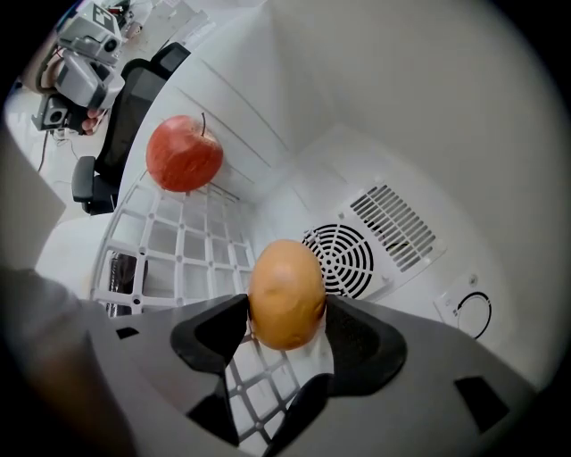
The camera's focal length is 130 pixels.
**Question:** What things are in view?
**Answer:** Red apple, orange-brown egg-shaped object, white rack, vents, gripper, office chair

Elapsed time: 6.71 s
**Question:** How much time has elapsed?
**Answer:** The elapsed time is 6.71 s.

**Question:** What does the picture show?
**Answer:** A gripper holds an egg-shaped object inside a white compartment with a wire-style rack, vents and a red apple.

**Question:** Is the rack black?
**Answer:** No, the rack is white.

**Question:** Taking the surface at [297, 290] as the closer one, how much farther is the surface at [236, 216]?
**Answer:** 128 mm

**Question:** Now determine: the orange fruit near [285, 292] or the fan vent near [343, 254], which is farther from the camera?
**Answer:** the fan vent

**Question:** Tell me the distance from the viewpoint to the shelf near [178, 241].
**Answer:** 103 mm

